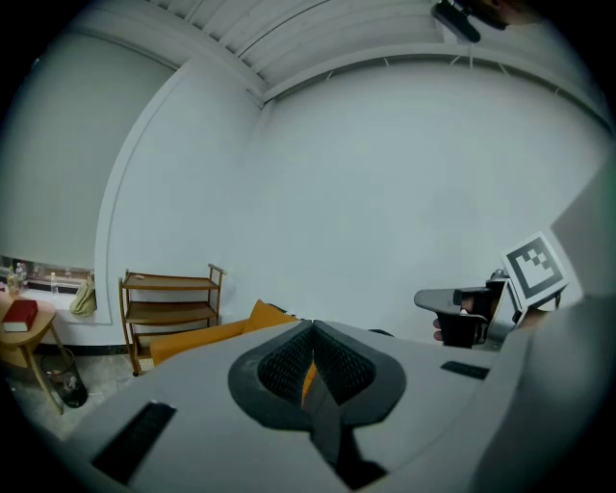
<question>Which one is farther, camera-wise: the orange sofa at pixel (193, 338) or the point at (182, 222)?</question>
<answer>the point at (182, 222)</answer>
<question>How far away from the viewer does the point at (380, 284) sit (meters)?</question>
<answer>0.620 m</answer>
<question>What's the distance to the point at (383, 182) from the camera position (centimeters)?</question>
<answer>66.3 cm</answer>
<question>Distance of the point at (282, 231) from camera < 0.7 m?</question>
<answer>no</answer>
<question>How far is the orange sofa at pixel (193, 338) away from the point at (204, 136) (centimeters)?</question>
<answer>151.3 cm</answer>
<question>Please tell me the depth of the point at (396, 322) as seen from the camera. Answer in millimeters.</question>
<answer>558 mm</answer>
